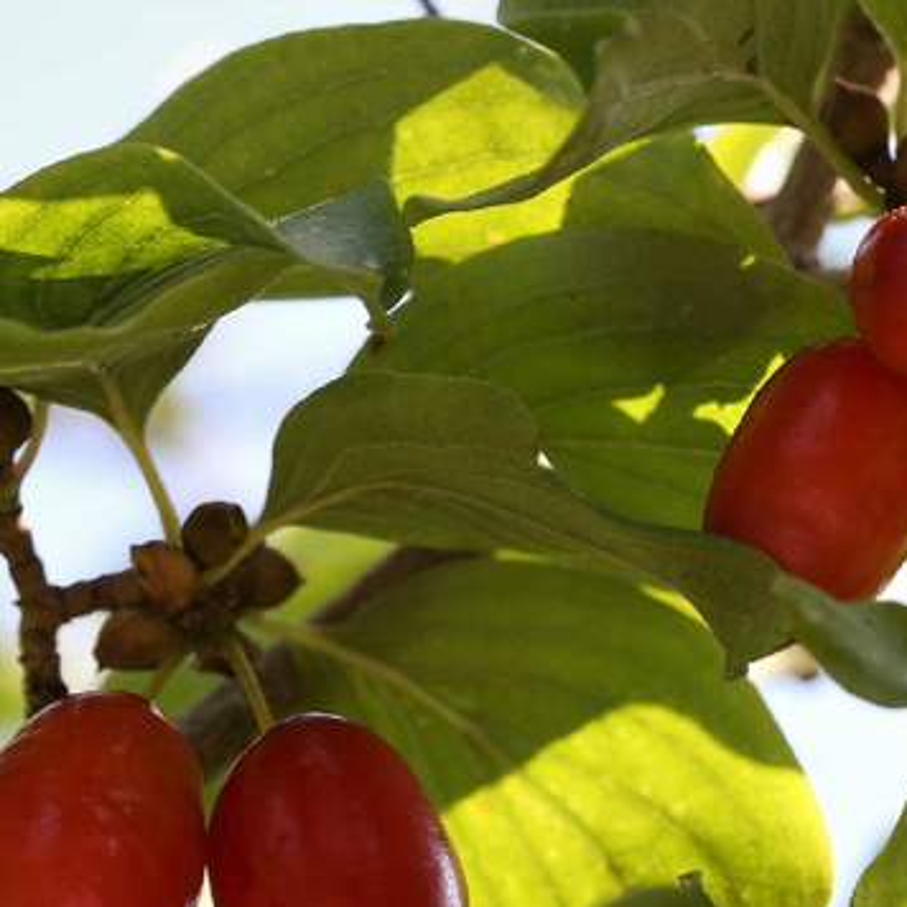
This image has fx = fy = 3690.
### depth from camera for the ripe cornelian cherry fruit @ (337, 887)
In camera coordinates, the ripe cornelian cherry fruit @ (337, 887) has a depth of 0.183 m.

### How far is the brown bud cluster @ (194, 594) away from the ripe cornelian cherry fruit @ (337, 887)?
The direct distance between the brown bud cluster @ (194, 594) and the ripe cornelian cherry fruit @ (337, 887) works out to 0.033 m.

### Give me the range from the camera to the brown bud cluster @ (194, 594).
The camera sees the brown bud cluster @ (194, 594) at a depth of 0.211 m.

